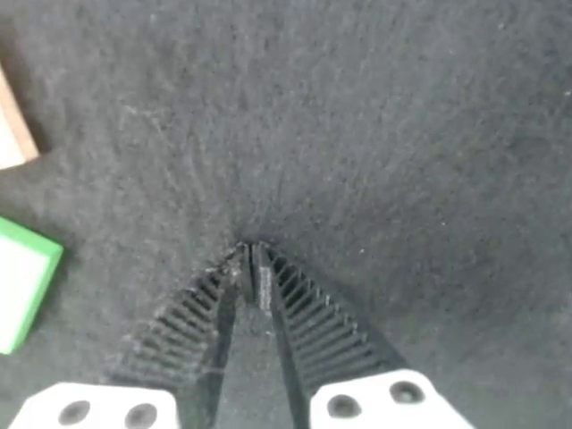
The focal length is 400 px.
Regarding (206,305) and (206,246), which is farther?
(206,246)

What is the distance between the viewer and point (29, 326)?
128 mm

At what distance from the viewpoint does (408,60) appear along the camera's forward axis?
0.106 metres

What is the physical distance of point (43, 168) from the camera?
11.5cm

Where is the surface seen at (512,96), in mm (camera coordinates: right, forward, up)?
(62, 109, 30)

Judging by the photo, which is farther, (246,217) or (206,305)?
(246,217)

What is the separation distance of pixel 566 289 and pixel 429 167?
60 millimetres

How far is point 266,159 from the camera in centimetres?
11.7

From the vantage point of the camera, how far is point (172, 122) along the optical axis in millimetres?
111

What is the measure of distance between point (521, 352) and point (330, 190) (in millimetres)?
84

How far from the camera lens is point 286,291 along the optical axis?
105 millimetres

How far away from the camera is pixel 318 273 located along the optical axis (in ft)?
0.425

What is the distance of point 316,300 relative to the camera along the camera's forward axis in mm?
100

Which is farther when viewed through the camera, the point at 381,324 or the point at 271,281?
the point at 381,324

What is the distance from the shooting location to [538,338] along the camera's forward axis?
0.132 metres

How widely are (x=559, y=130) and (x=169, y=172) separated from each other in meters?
0.110

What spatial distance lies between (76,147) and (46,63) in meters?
0.022

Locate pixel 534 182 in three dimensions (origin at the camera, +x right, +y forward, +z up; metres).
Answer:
(0.074, 0.119, 0.007)

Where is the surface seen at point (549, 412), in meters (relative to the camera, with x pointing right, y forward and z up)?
(0.095, 0.142, -0.072)

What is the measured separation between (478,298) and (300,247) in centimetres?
5.8

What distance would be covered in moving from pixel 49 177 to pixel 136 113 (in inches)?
1.28
